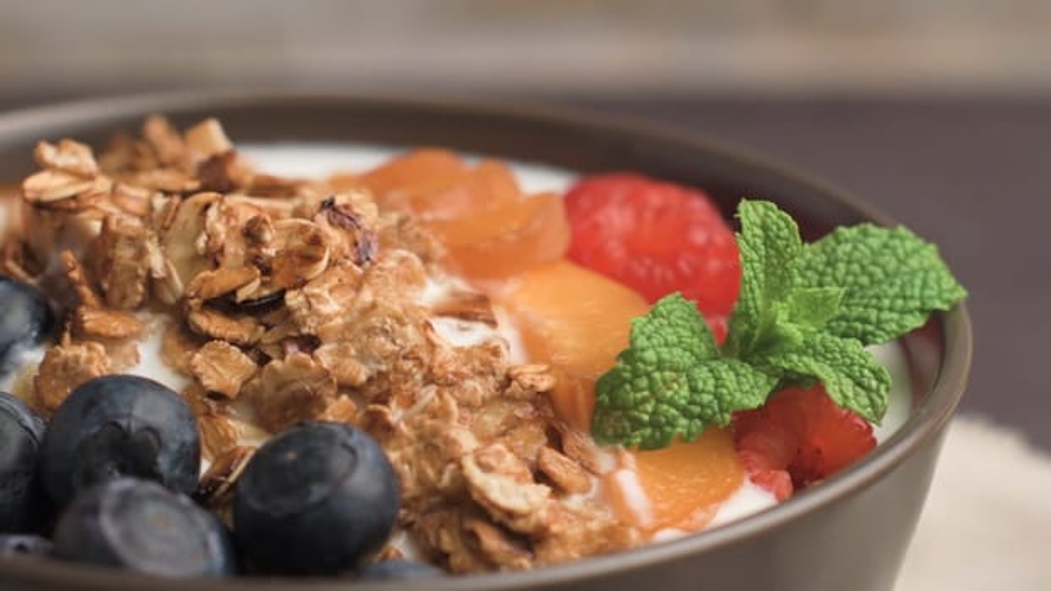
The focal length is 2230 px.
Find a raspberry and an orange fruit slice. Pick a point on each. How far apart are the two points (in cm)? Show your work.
Raspberry: at (656, 240), depth ≈ 25.1 cm
Orange fruit slice: at (570, 328), depth ≈ 22.4 cm
Offset across the image ≈ 1.4 cm
Depth offset = 25.1 - 22.4 = 2.7 cm
Total distance = √(offset across the image² + depth offset²) = √(1.4² + 2.7²) = 3.0 cm
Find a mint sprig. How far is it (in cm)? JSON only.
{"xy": [774, 331], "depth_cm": 21.9}
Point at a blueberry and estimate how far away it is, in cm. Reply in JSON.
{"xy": [142, 531], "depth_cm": 18.3}
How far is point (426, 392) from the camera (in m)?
0.208
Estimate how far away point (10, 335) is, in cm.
21.7
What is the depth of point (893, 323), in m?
0.231
